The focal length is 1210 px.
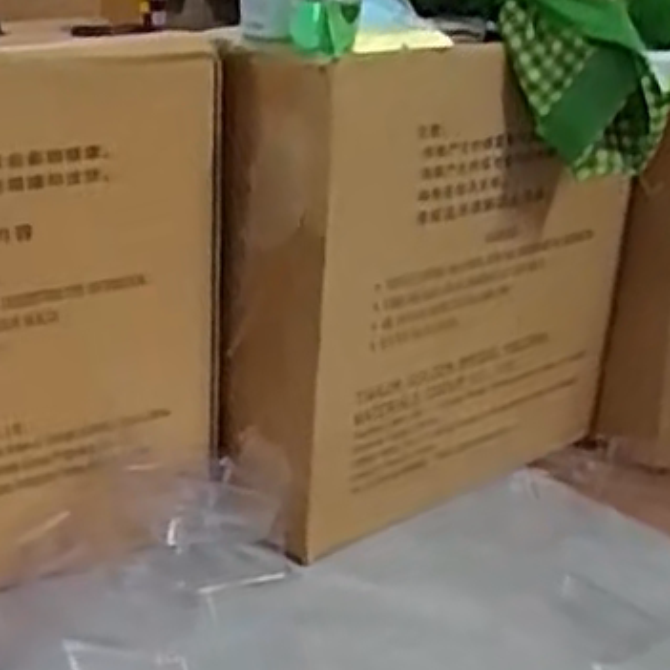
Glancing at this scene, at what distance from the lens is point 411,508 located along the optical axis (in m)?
0.73

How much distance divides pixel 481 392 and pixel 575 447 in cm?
12.4

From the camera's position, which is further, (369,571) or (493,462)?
(493,462)

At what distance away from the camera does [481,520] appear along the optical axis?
2.379 ft

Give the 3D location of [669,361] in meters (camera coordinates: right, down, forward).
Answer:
(0.218, 0.017, 0.811)

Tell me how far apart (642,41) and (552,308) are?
0.19m

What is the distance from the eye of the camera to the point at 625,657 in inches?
23.93

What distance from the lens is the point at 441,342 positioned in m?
0.70

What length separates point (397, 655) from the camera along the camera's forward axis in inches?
23.52

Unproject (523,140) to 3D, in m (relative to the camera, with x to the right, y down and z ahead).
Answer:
(0.107, -0.111, 0.697)

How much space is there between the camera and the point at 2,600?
0.61m

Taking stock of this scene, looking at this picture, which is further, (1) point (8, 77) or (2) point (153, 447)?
(2) point (153, 447)

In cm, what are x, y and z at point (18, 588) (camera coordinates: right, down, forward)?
(-16.4, 13.1, 61.5)

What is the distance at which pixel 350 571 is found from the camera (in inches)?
26.33

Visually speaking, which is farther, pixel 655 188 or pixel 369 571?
pixel 655 188

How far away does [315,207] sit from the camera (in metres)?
0.61

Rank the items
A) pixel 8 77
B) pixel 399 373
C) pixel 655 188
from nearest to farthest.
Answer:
pixel 8 77 → pixel 399 373 → pixel 655 188

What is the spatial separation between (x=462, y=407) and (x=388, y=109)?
21.0 centimetres

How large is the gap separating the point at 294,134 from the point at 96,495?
21.7cm

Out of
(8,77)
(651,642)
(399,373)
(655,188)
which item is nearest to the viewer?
(8,77)

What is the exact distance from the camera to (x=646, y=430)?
2.686 ft

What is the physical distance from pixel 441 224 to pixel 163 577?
24.3 cm

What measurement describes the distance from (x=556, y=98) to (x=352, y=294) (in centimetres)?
15.9
